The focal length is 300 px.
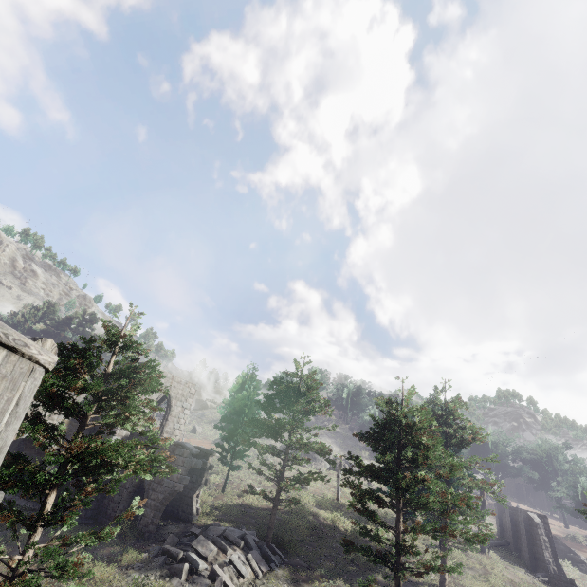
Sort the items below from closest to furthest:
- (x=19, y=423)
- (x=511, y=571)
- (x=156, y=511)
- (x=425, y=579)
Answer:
(x=19, y=423)
(x=156, y=511)
(x=425, y=579)
(x=511, y=571)

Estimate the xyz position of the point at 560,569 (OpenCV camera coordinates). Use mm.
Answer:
(23373, 24264, 26933)

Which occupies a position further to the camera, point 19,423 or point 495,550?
point 495,550

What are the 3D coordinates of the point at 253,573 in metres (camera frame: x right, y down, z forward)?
(-1.93, 13.60, 14.73)

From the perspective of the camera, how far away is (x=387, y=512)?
107ft

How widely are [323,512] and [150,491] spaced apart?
15442 millimetres

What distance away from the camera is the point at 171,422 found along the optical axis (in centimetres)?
2422

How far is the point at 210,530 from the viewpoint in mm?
17198

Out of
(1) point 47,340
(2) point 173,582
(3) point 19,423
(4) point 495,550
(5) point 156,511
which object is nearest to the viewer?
(3) point 19,423

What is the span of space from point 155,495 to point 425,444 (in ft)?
51.4

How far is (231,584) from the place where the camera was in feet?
44.0

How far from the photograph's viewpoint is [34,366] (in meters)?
6.49

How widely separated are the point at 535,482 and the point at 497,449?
7.64 metres

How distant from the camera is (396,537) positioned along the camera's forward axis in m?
12.1

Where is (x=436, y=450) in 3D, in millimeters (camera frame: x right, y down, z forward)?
(6249, 6942, 13360)

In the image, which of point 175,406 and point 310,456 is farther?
point 310,456

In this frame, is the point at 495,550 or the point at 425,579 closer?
the point at 425,579

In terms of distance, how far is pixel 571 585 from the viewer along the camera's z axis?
2290 centimetres

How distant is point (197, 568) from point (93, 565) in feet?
16.2

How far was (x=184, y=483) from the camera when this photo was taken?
17.6m

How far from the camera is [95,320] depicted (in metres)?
52.0

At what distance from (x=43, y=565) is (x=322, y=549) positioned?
14.7 metres

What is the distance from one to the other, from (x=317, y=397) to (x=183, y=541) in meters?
10.9
